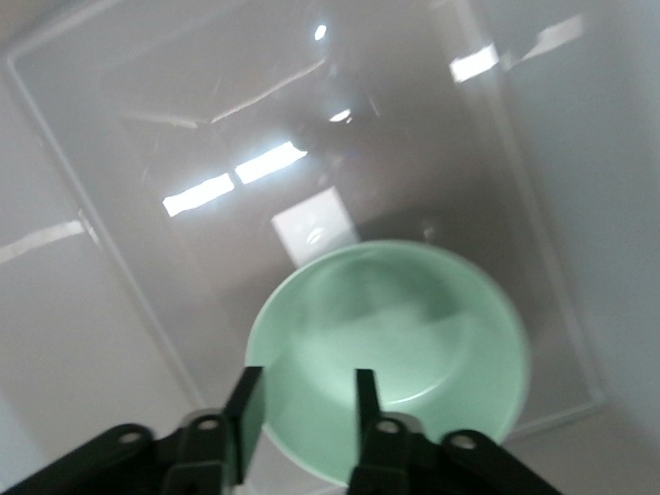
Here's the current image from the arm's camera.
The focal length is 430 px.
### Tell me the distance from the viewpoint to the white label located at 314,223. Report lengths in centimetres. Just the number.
22

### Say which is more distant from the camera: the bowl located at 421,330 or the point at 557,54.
bowl located at 421,330

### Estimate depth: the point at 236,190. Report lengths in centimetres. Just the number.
22

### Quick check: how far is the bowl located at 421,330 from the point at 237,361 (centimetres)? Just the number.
10

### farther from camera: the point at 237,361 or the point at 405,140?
point at 237,361

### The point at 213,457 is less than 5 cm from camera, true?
no

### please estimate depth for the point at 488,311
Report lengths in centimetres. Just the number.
19

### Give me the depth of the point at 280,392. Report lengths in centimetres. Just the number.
21

